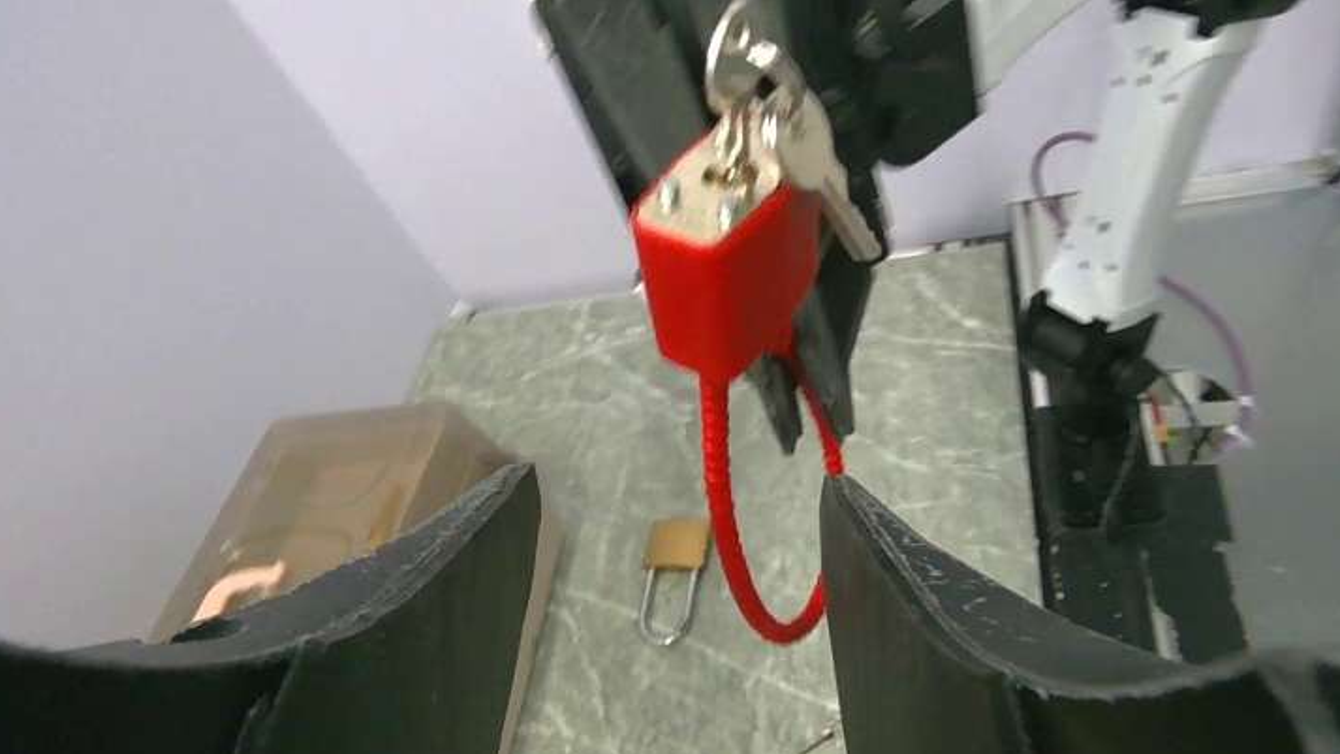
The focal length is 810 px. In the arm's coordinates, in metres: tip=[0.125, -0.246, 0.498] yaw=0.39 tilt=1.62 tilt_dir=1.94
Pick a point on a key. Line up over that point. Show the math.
Key: at (795, 136)
Going straight down, the gripper lands: below the picture
Error right in the picture ≈ 0.036 m
Error up in the picture ≈ 0.021 m
Picture right, in the arm's axes = (cos(yaw), sin(yaw)) = (cos(0.39), sin(0.39)) = (0.925, 0.380)
Picture up, in the arm's axes = (-sin(yaw), cos(yaw)) = (-0.380, 0.925)
Move = error right × picture right + error up × picture up = 0.036 × (0.925, 0.380) + 0.021 × (-0.380, 0.925) = (0.025, 0.033) m
New position = tip + move = (0.125, -0.246) + (0.025, 0.033) = (0.150, -0.213) m
Distance to move = √(0.025² + 0.033²) = 0.041 m
Lined up to begin with (within 0.02 m)? 0.041 ≥ 0.02, so no
